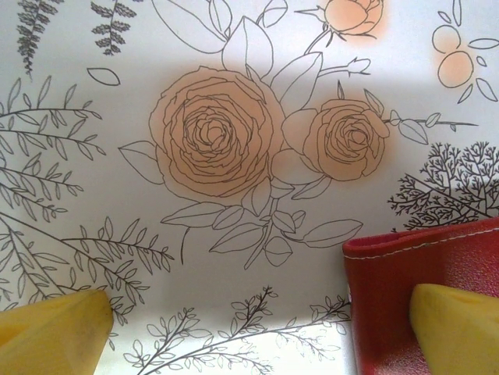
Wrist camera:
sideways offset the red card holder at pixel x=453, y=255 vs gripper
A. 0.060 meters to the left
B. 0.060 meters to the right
B. 0.060 meters to the right
